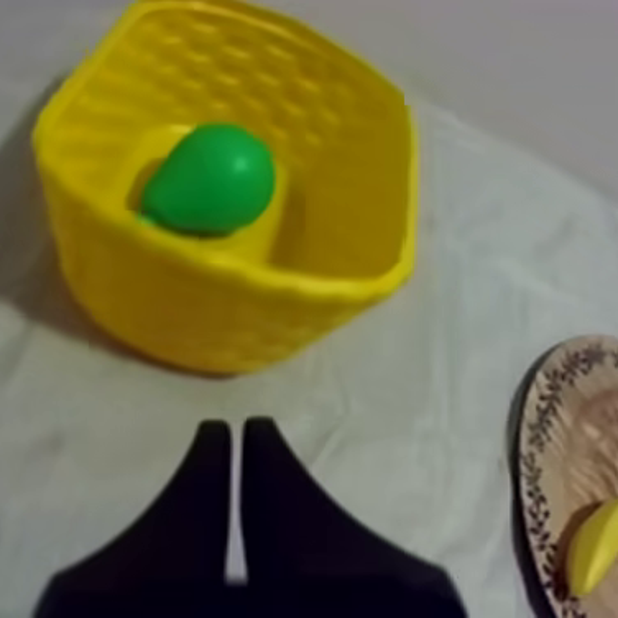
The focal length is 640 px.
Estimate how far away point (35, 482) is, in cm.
29.4
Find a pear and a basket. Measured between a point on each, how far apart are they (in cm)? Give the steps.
Pear: pixel (211, 178), depth ~ 38.6 cm
Basket: pixel (211, 304), depth ~ 28.3 cm
Difference across the image ~ 7.9 cm
Depth difference = 38.6 - 28.3 = 10.3 cm
Straight-line distance = sqrt(difference across the image**2 + depth difference**2) = sqrt(7.9**2 + 10.3**2) = 13.0 cm
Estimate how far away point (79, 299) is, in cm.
33.9
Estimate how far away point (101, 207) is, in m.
0.255
